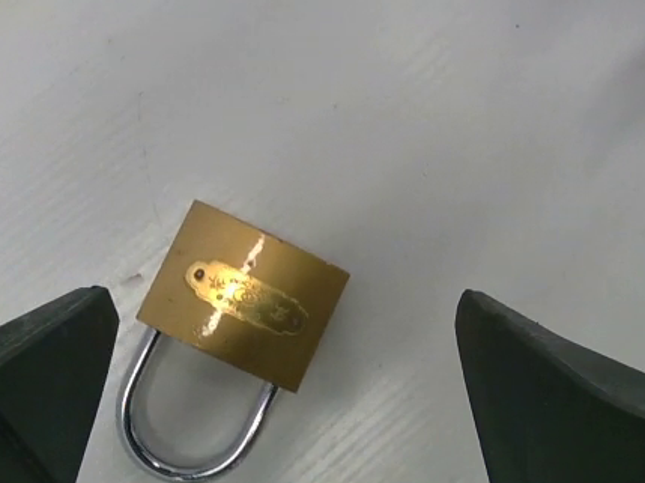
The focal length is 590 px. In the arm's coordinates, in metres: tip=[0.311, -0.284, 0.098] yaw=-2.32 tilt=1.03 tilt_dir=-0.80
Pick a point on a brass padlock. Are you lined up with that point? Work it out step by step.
Brass padlock: pixel (236, 292)
Spot straight below the gripper: (274, 303)
Error right in the image ≈ -0.014 m
Error up in the image ≈ 0.003 m
Image right, in the arm's axes = (cos(yaw), sin(yaw)) = (cos(-2.32), sin(-2.32)) = (-0.681, -0.732)
Image up, in the arm's axes = (-sin(yaw), cos(yaw)) = (0.732, -0.681)
Move = error right · image right + error up · image up = -0.014 · (-0.681, -0.732) + 0.003 · (0.732, -0.681) = (0.012, 0.008) m
Target = tip + move = (0.311, -0.284) + (0.012, 0.008) = (0.323, -0.276) m
Distance to move = √(0.012² + 0.008²) = 0.014 m
Lined up (within 0.02 m)? 0.014 < 0.02, so yes
